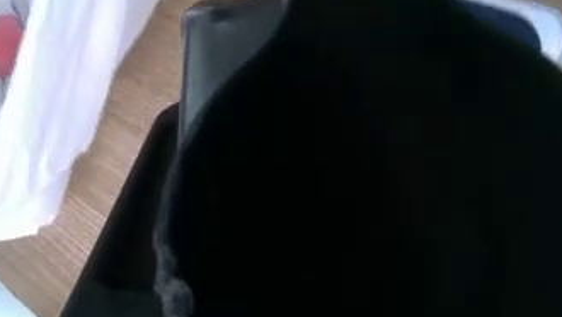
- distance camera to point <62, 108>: 24.6 centimeters
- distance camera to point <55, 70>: 23.3 centimeters
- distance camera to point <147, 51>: 28.3 centimeters
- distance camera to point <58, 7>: 21.9 centimeters
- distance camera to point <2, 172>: 24.1 centimeters
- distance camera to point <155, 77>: 28.0 centimeters
